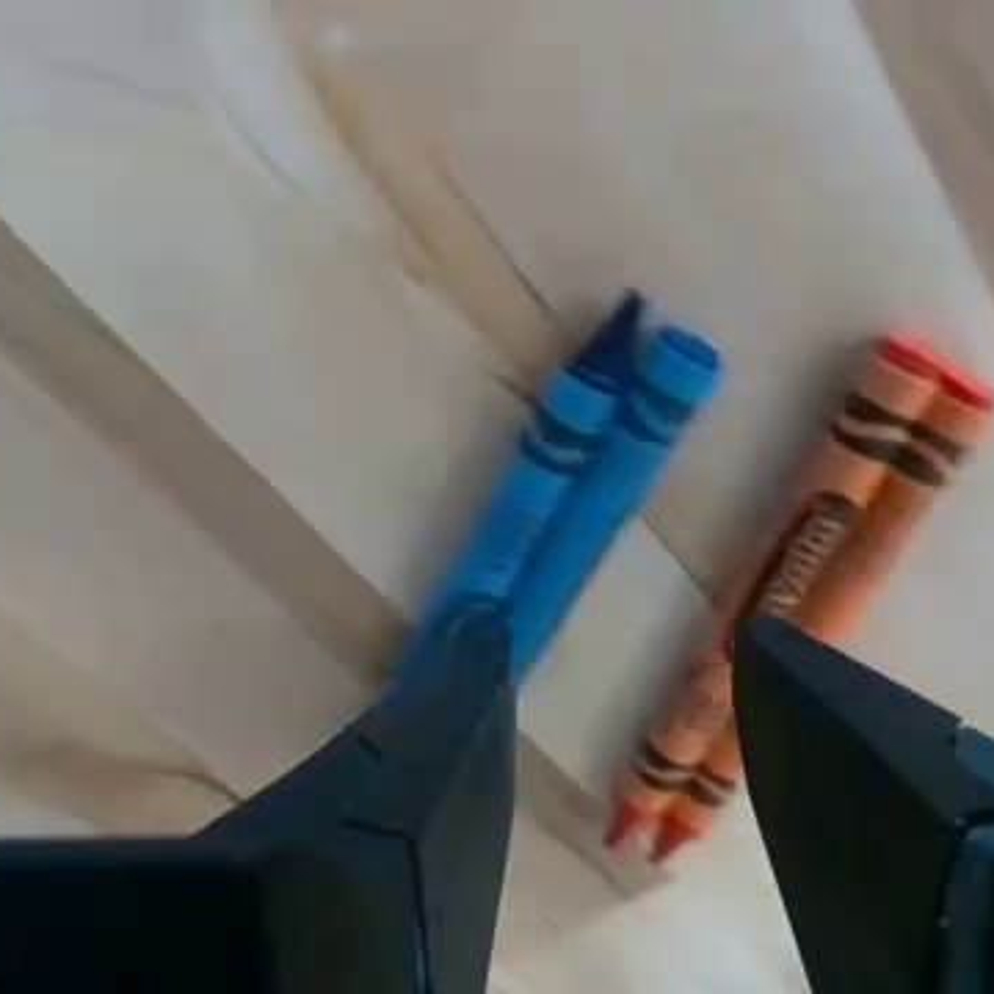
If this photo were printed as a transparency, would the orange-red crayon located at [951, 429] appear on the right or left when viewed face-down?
left

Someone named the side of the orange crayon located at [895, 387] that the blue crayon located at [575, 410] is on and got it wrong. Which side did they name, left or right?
right

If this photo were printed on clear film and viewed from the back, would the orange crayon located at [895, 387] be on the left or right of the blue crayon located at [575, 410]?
left

